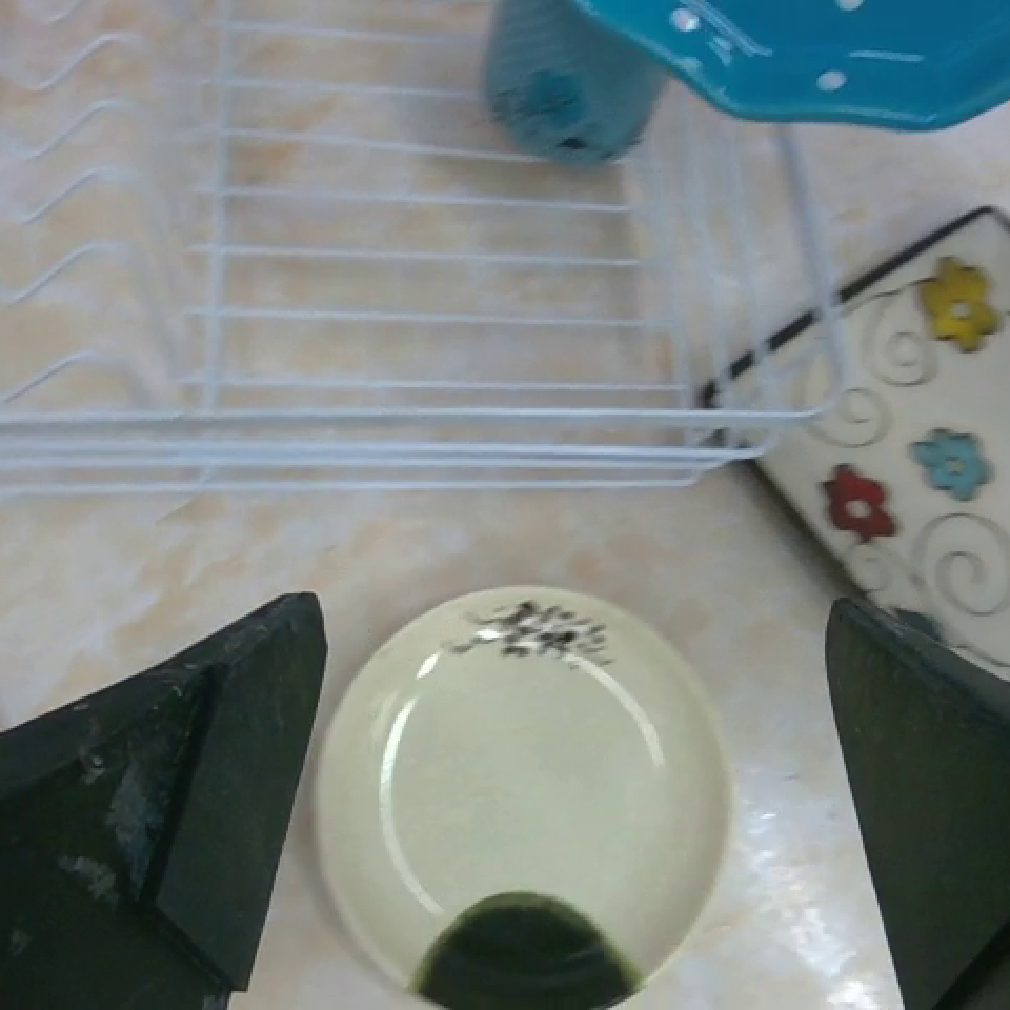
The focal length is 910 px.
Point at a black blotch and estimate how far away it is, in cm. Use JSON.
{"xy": [527, 960], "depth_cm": 31.2}
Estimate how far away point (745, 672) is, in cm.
37.4
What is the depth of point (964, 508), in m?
0.41
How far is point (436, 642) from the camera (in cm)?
34.4
